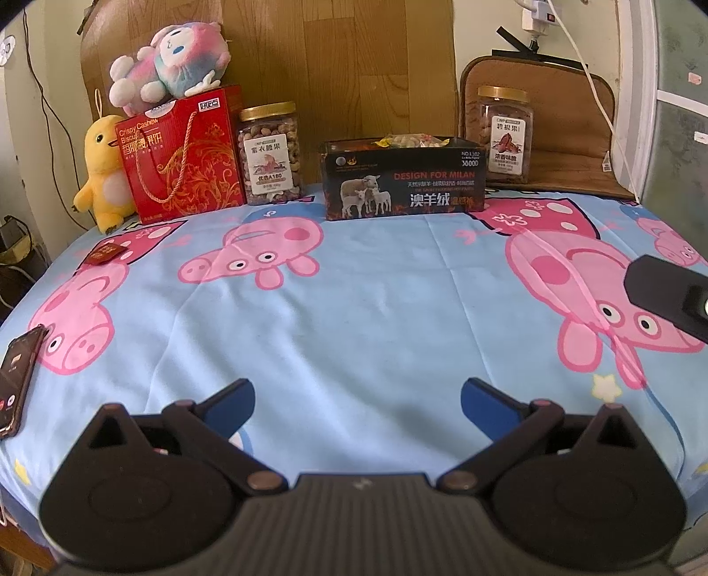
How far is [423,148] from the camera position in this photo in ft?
1.100

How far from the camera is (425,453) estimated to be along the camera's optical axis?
155mm

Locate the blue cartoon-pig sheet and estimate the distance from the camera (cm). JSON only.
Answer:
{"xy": [354, 319], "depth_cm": 23.9}

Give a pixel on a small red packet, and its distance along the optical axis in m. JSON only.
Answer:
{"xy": [104, 254], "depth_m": 0.374}

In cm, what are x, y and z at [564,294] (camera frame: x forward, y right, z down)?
(24.2, 17.2, -0.8)

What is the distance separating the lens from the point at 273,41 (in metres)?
0.417

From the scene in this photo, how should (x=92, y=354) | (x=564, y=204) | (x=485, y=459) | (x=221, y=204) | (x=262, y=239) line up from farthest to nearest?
(x=221, y=204) → (x=564, y=204) → (x=262, y=239) → (x=92, y=354) → (x=485, y=459)

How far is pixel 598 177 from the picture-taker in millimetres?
526

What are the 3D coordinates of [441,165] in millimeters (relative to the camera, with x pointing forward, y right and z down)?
(346, 91, -159)

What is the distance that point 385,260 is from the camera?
0.974 ft

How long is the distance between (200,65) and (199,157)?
14.9cm

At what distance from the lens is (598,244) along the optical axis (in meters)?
0.305

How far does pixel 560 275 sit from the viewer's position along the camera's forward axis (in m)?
0.263

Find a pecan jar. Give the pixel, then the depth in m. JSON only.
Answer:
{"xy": [505, 133], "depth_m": 0.431}

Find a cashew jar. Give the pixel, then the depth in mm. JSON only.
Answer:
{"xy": [270, 153], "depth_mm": 420}

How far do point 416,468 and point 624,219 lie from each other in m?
0.479

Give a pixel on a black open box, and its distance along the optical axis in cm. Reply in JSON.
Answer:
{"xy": [404, 183], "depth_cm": 35.7}

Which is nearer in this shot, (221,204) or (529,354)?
(529,354)

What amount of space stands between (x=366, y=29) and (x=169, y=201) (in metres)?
0.437

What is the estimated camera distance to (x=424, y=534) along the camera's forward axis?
43mm

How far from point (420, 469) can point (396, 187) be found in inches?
11.89

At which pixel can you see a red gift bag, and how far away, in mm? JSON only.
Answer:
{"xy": [182, 155], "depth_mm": 407}
